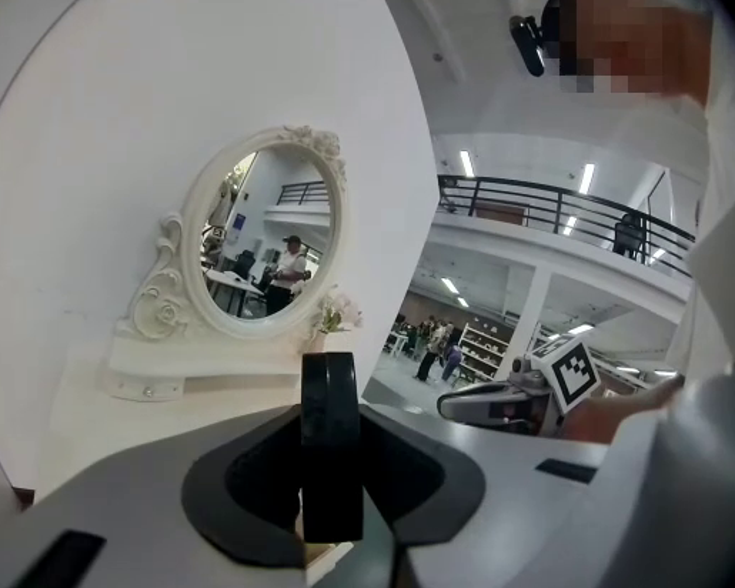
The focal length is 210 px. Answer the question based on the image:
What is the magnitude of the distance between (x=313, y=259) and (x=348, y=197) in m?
0.269

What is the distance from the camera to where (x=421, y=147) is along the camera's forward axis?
113.6cm

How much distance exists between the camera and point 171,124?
29.4 cm

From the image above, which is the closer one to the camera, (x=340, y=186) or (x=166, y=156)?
(x=166, y=156)

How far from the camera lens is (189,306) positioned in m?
0.433

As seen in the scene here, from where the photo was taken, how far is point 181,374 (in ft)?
1.183

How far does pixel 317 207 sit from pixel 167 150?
485mm

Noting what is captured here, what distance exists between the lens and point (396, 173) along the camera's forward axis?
0.985 m

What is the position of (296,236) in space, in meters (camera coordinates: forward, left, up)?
(0.687, 0.237, 0.198)

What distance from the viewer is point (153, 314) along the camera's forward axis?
363 millimetres

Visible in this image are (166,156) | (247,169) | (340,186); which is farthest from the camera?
(340,186)

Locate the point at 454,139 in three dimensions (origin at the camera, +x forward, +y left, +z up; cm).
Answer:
(369.1, -179.5, 302.4)

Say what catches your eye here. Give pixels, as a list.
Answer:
- black round compact (331, 427)

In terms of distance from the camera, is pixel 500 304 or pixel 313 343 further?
pixel 500 304

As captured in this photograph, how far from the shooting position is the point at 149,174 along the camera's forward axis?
0.975 ft

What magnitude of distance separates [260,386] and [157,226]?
557 mm

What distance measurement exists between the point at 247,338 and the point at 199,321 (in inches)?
6.54

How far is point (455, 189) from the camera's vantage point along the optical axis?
3.480 m
